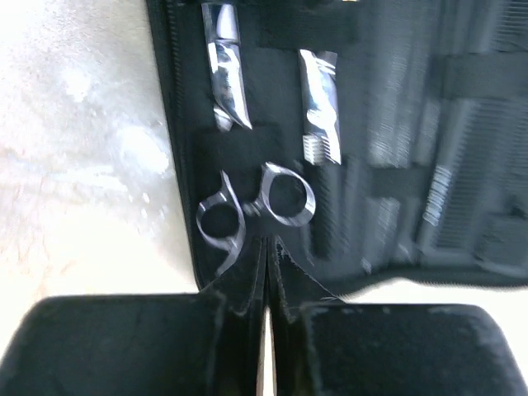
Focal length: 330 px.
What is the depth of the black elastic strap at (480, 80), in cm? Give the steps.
Physical size ~ 1.8 cm
Edges: (480, 54), (480, 97)
Apparent size = 97 - 54 = 43 px
Depth = focal length * physical size / apparent size = 330 * 1.8 / 43 = 13.8 cm
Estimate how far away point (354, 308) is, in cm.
3.3
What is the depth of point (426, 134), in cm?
15.5
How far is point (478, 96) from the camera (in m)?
0.144
